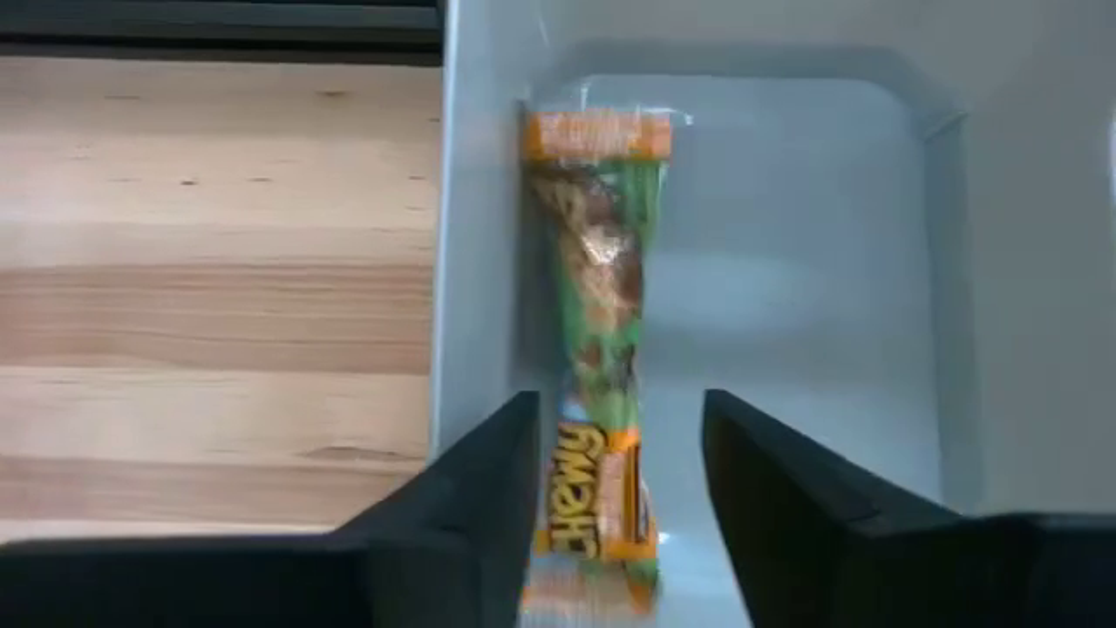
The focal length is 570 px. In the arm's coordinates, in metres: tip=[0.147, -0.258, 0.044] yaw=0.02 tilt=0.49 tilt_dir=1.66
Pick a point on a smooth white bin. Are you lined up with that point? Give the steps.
Smooth white bin: pixel (977, 262)
Spot straight below the gripper: (621, 411)
Offset right in the picture ≈ 0.105 m
Offset up in the picture ≈ 0.040 m
Picture right, in the arm's axes = (cos(yaw), sin(yaw)) = (cos(0.02), sin(0.02)) = (1.000, 0.020)
Picture up, in the arm's axes = (-sin(yaw), cos(yaw)) = (-0.020, 1.000)
Move = offset right × picture right + offset up × picture up = 0.105 × (1.000, 0.020) + 0.040 × (-0.020, 1.000) = (0.104, 0.042) m
Target = tip + move = (0.147, -0.258) + (0.104, 0.042) = (0.251, -0.216) m
Distance to move = √(0.104² + 0.042²) = 0.112 m
Lined up (within 0.02 m)? 0.112 ≥ 0.02, so no
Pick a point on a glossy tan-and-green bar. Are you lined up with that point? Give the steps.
Glossy tan-and-green bar: pixel (597, 297)
Spot straight below the gripper: (621, 411)
Offset right in the picture ≈ -0.005 m
Offset up in the picture ≈ 0.022 m
Picture right, in the arm's axes = (cos(yaw), sin(yaw)) = (cos(0.02), sin(0.02)) = (1.000, 0.020)
Picture up, in the arm's axes = (-sin(yaw), cos(yaw)) = (-0.020, 1.000)
Move = offset right × picture right + offset up × picture up = -0.005 × (1.000, 0.020) + 0.022 × (-0.020, 1.000) = (-0.005, 0.022) m
Target = tip + move = (0.147, -0.258) + (-0.005, 0.022) = (0.142, -0.236) m
Distance to move = √((-0.005)² + 0.022²) = 0.023 m
Lined up (within 0.02 m)? 0.023 ≥ 0.02, so no
